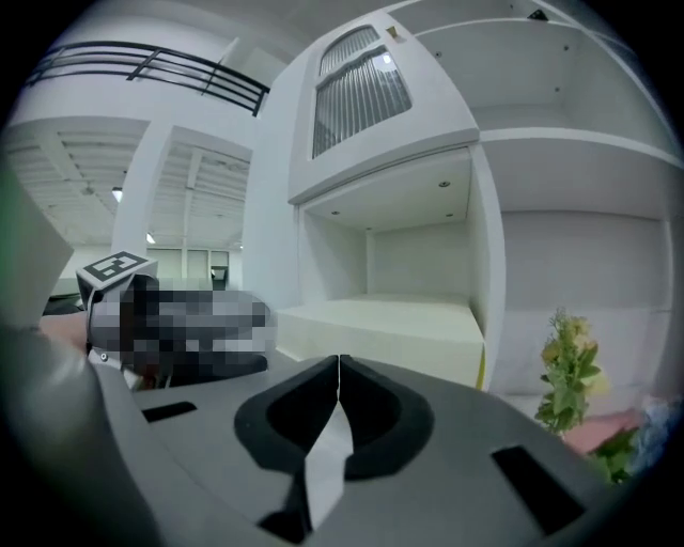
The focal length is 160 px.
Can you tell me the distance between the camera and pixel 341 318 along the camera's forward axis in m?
0.161

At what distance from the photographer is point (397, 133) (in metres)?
0.143

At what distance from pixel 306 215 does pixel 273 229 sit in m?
0.669

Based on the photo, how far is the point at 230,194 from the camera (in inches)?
82.25

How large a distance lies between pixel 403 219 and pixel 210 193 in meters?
2.905

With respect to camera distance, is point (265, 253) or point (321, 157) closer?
point (321, 157)

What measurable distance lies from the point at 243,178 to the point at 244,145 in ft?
2.984

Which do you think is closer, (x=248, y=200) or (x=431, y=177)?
(x=431, y=177)

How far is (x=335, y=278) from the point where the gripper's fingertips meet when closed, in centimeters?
22.2

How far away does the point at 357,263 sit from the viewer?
390mm

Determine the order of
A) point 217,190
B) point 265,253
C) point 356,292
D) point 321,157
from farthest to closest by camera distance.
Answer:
point 217,190 → point 265,253 → point 356,292 → point 321,157

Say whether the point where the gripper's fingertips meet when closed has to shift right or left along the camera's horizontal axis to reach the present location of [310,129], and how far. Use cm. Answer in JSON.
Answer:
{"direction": "left", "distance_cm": 5.2}

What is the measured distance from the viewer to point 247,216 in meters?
1.117

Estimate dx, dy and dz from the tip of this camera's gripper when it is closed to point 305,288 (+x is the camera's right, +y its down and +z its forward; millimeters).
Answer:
(-56, -29, 165)

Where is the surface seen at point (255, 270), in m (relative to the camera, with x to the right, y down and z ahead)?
(-0.562, -0.028, 0.983)

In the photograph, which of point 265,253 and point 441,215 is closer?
point 441,215

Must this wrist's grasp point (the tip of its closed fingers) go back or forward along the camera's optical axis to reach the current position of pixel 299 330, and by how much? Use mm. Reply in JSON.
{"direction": "forward", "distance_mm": 71}

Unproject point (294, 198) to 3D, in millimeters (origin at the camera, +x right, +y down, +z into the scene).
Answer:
(-83, -134, 259)

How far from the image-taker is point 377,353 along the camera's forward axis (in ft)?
0.407

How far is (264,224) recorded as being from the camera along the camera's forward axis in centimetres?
90.7

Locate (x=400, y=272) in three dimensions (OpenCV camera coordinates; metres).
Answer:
(0.144, -0.005, 0.384)

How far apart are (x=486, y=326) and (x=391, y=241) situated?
308 mm

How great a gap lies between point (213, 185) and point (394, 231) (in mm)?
2658

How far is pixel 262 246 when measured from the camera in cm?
92.1

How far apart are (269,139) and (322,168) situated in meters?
1.256

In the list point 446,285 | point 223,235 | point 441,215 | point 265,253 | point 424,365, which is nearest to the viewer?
point 424,365

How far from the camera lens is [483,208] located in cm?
11.8
